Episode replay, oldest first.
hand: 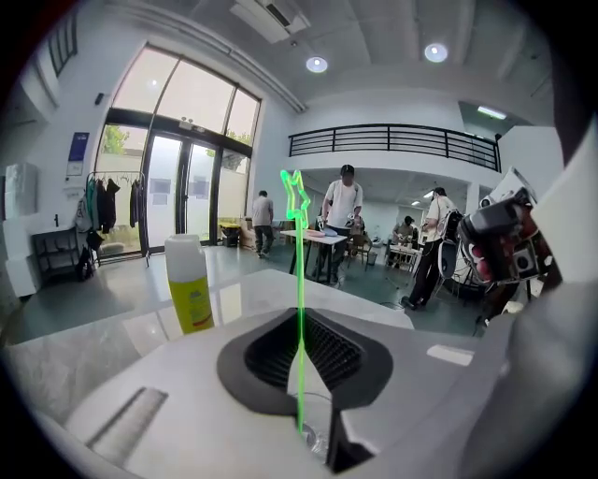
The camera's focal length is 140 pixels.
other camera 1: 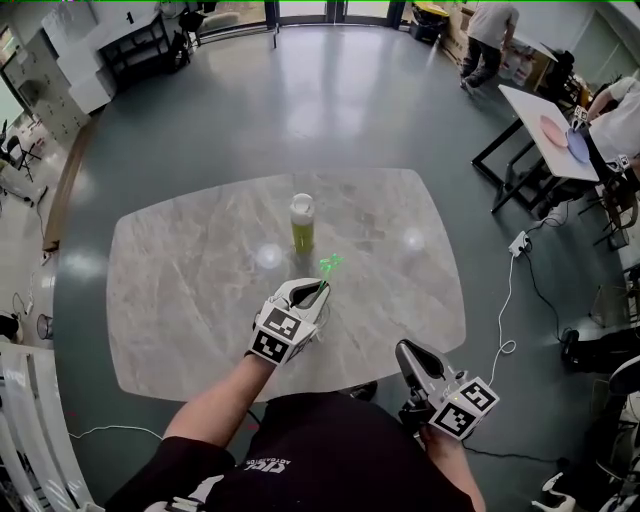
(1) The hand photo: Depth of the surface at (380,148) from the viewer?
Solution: Around 2.9 m
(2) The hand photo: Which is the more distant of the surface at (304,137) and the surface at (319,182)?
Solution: The surface at (319,182)
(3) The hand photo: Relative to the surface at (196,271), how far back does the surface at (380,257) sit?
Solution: Around 3.8 m
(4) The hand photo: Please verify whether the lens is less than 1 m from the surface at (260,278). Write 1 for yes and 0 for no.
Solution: 1
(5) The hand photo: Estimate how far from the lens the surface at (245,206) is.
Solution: Around 3.7 m
